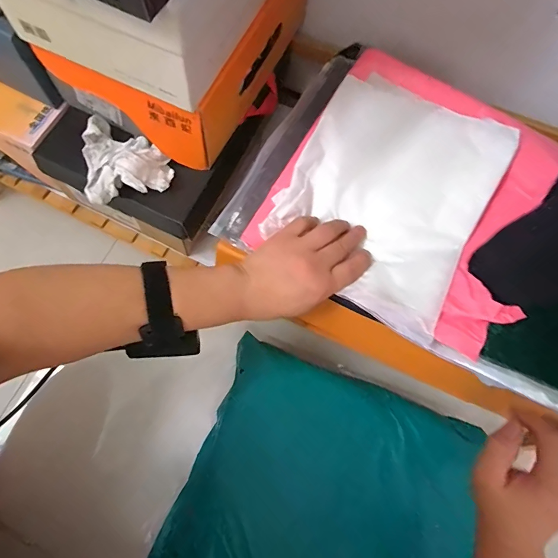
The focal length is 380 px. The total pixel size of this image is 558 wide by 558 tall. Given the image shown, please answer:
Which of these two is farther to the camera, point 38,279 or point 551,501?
point 551,501

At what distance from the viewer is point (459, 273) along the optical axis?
401 millimetres

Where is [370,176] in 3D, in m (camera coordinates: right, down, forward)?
(0.101, -0.115, 0.426)

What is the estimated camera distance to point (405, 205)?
425 mm

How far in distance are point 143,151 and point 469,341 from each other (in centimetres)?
40.3

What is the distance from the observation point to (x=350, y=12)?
490 millimetres

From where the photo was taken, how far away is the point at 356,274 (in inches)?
15.24

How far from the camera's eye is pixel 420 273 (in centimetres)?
40.4

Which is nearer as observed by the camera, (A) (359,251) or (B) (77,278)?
(B) (77,278)

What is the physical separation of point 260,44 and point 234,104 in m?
0.08

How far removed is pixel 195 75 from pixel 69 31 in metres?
0.12

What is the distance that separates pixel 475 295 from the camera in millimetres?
388

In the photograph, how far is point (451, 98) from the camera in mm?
443

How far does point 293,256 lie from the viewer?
369 millimetres

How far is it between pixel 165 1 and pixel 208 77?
4.12 inches

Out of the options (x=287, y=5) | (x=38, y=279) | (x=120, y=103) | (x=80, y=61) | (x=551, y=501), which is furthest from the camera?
(x=287, y=5)

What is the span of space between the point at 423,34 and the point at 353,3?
10.9 centimetres

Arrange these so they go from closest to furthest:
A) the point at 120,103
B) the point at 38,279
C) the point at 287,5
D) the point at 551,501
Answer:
the point at 38,279, the point at 551,501, the point at 120,103, the point at 287,5

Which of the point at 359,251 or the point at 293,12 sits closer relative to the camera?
the point at 359,251

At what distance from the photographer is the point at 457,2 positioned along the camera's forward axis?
48.5 cm

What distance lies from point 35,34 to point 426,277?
0.46m

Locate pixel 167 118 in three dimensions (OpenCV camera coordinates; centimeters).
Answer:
(-11.9, -17.2, 39.2)

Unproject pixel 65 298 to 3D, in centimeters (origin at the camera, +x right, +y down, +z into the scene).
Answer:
(-16.2, 1.5, 27.9)
